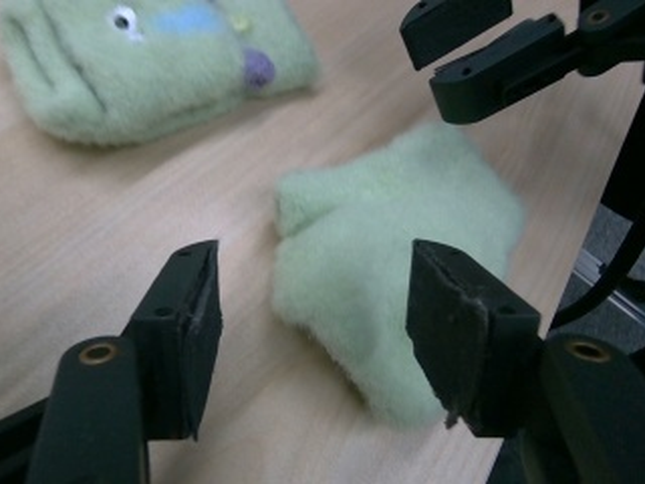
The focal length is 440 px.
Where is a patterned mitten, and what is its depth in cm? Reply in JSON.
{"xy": [148, 61], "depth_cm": 14.5}
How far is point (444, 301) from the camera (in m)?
0.082
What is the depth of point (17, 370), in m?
0.114
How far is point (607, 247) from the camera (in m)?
1.177
